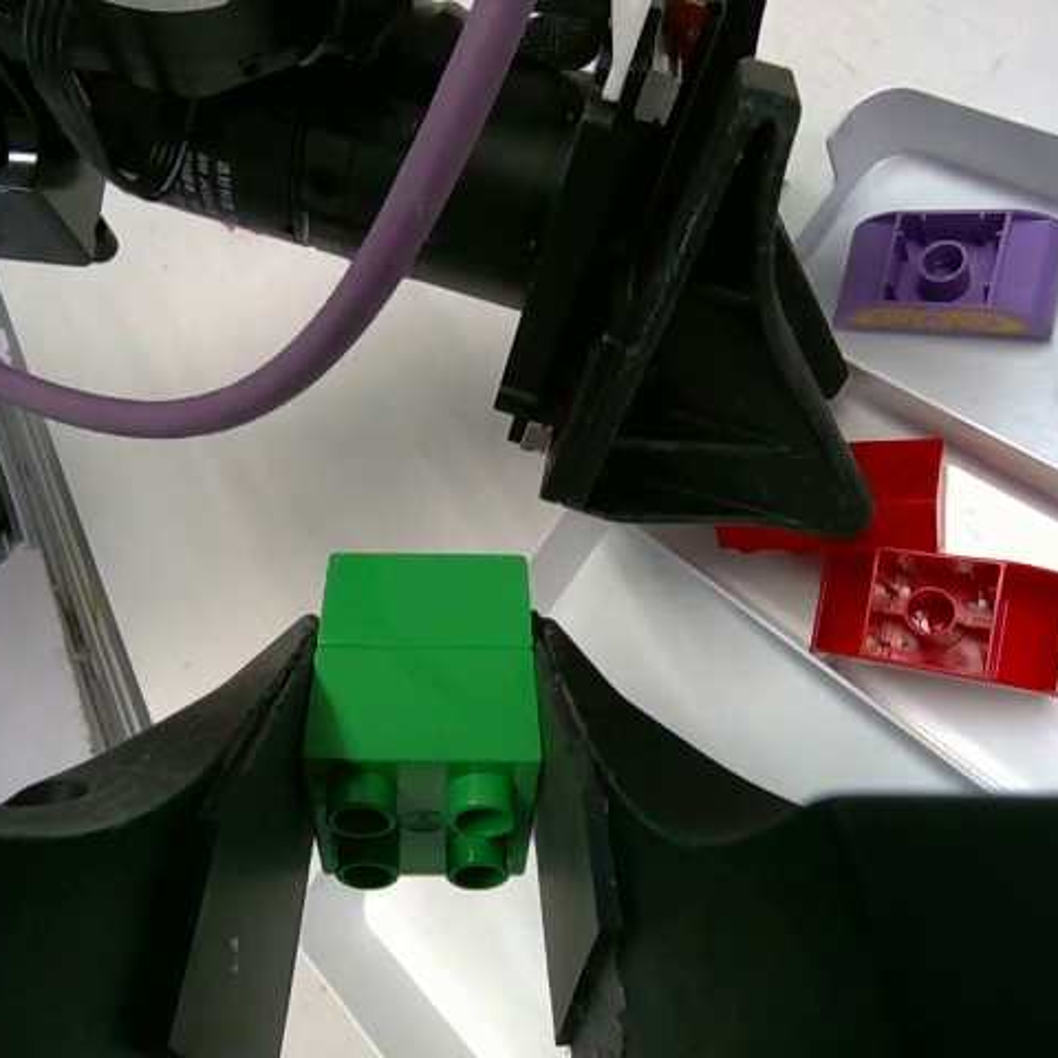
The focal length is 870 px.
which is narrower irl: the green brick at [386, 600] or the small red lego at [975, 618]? The green brick.
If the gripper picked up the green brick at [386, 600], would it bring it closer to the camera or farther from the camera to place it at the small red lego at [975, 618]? Farther.
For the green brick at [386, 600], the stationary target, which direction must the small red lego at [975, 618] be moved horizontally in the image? Left.
